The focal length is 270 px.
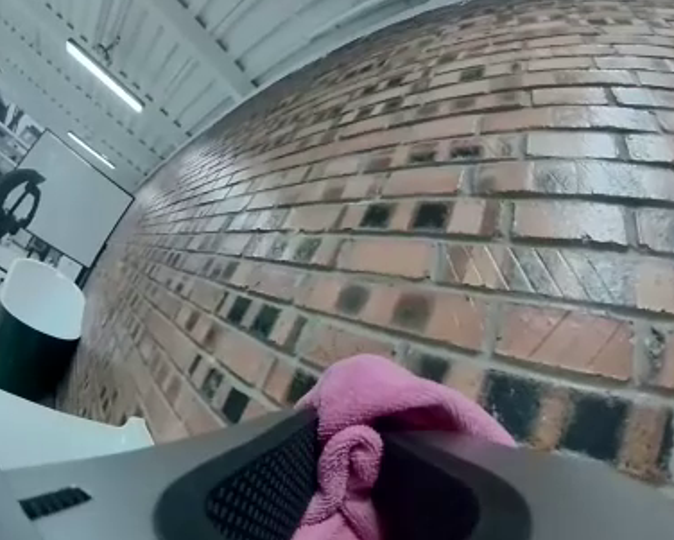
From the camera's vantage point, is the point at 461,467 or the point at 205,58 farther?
the point at 205,58

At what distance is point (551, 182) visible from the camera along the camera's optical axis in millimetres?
241

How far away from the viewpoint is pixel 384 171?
0.405 meters

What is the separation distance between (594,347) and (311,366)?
0.273 metres

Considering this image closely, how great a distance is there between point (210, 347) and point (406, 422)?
42.2 centimetres

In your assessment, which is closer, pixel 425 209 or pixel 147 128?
pixel 425 209

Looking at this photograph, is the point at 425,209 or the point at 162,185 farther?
the point at 162,185

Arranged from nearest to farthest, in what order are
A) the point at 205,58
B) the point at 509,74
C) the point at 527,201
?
the point at 527,201, the point at 509,74, the point at 205,58

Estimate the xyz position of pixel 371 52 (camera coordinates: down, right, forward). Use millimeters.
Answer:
(-771, 115, 817)

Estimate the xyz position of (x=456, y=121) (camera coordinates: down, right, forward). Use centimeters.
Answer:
(-23.7, 18.5, 37.6)

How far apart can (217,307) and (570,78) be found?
714 millimetres

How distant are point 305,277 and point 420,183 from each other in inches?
7.98

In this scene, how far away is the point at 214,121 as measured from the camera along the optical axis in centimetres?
220.2

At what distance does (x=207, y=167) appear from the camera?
1.177 metres

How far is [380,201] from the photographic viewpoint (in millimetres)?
371

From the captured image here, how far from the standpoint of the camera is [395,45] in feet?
2.435

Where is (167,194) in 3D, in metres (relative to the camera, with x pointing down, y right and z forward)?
(-0.469, -1.040, 1.503)

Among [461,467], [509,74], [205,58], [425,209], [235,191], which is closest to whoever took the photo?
[461,467]

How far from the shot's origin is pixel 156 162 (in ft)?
13.465

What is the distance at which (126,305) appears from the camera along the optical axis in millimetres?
878

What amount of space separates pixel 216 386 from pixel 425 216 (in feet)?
1.245

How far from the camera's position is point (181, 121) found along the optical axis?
2.925m

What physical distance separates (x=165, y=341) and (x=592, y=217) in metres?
0.738
